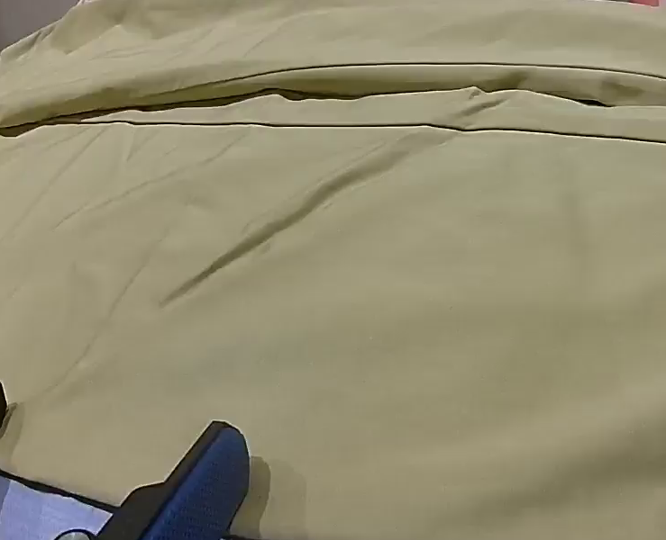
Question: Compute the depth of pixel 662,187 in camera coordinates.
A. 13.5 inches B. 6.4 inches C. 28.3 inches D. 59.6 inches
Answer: B. 6.4 inches

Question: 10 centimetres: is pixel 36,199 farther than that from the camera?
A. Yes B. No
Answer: A. Yes

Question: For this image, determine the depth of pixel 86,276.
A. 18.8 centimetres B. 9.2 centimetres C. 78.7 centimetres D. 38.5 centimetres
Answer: A. 18.8 centimetres

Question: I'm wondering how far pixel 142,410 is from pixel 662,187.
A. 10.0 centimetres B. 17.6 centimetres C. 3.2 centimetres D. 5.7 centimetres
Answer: B. 17.6 centimetres

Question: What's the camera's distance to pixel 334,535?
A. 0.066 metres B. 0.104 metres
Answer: B. 0.104 metres

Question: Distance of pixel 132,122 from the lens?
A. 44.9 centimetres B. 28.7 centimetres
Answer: B. 28.7 centimetres

